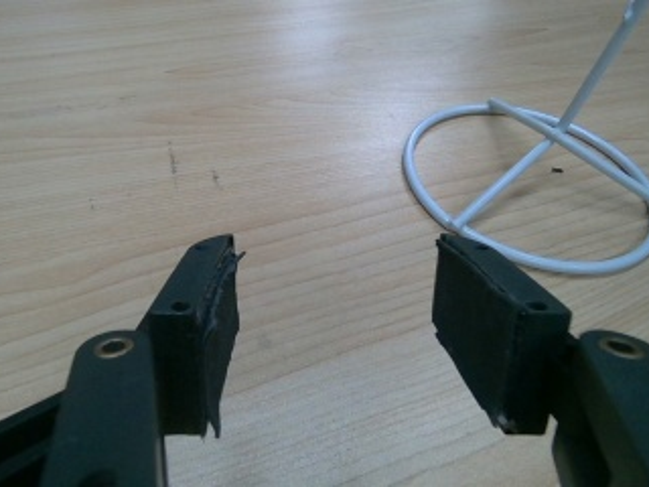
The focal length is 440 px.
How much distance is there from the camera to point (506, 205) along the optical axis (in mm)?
240

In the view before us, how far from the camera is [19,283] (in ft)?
0.588

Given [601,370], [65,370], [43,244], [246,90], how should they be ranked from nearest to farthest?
[601,370]
[65,370]
[43,244]
[246,90]

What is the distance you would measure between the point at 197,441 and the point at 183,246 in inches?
3.49

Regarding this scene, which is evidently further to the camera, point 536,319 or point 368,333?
point 368,333

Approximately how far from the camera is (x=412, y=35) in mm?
367

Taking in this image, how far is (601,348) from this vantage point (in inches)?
2.68

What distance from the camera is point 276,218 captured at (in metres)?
0.219

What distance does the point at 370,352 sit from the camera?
176mm

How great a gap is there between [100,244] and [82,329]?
0.147 feet

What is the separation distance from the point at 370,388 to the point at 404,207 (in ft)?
0.331

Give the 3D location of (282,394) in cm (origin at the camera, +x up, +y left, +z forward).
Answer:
(-5.6, 1.6, 16.1)

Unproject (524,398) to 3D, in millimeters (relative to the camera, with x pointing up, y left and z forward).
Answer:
(-26, -33, 77)

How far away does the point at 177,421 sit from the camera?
0.074 m

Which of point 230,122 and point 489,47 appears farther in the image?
point 489,47

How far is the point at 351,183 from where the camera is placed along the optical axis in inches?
9.50

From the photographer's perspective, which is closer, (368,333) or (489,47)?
(368,333)

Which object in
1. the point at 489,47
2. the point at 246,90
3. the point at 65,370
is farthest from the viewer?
the point at 489,47

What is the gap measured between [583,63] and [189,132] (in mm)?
309

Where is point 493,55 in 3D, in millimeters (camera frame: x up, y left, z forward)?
(147, -132, 355)

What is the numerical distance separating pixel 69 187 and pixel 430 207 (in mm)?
186

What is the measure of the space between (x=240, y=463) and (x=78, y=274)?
0.354ft

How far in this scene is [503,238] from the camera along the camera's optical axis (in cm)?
22.4
